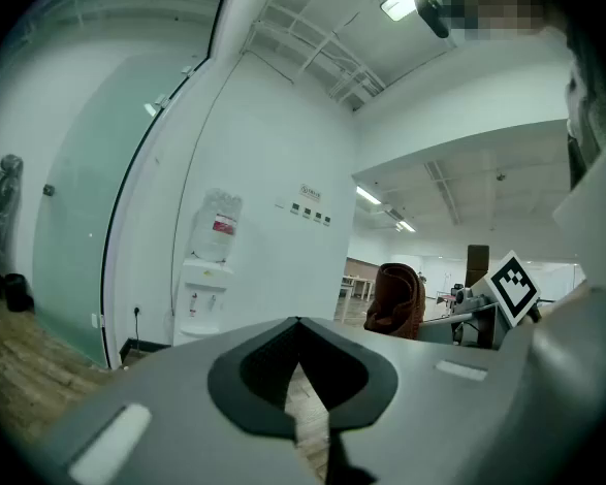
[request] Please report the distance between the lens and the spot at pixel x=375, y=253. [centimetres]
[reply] The camera is 503.2 cm from the spot at pixel x=375, y=253.
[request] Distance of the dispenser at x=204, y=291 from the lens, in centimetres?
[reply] Looks like 78.4 cm.
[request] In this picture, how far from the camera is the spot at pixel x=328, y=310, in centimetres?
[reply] About 165.0 cm from the camera.
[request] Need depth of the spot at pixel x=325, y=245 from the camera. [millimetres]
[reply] I'd estimate 1589 mm.
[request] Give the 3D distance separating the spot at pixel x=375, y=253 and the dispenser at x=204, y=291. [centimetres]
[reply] It's about 520.8 cm.
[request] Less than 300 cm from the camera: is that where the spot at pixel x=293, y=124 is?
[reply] yes
